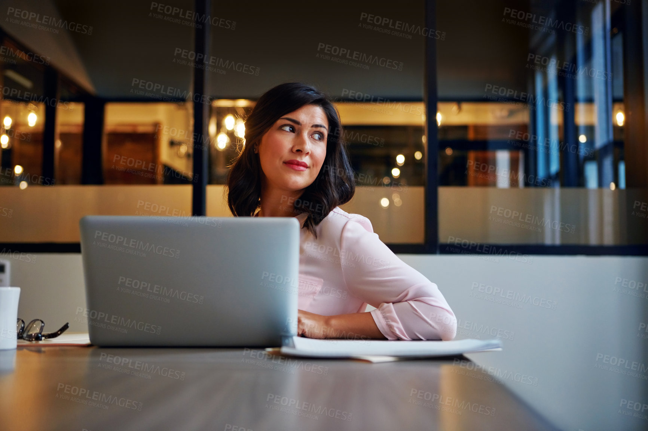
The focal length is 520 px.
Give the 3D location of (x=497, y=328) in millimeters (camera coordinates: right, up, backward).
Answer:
(1034, -673, -3090)

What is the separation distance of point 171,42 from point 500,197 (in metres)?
3.83

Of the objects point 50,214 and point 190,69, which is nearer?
point 50,214

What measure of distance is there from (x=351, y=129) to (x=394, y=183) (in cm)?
90

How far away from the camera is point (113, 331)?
35.4 inches

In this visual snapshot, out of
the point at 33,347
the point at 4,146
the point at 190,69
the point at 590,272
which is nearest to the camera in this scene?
the point at 33,347

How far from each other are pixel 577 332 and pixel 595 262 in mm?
435

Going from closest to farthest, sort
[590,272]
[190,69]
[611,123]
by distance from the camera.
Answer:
[590,272] → [611,123] → [190,69]

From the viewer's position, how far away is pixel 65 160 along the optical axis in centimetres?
551

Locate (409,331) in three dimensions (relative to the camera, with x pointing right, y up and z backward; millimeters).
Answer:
(192, -262, -1167)

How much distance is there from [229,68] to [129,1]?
119 centimetres

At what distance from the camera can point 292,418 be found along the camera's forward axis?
0.46 meters

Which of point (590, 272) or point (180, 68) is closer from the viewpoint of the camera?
point (590, 272)

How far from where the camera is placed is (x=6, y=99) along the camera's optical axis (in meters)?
4.54

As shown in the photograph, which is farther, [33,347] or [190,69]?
[190,69]

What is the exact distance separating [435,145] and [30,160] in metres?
3.92

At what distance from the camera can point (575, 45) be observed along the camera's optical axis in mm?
4254

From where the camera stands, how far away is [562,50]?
449 cm

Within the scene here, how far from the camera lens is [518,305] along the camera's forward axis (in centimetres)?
308

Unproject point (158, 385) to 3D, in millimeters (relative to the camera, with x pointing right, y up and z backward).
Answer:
(-184, -190, -578)

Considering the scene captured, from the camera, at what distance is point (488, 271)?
3.09 metres

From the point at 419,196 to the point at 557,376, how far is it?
1.48m

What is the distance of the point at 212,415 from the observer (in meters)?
0.46
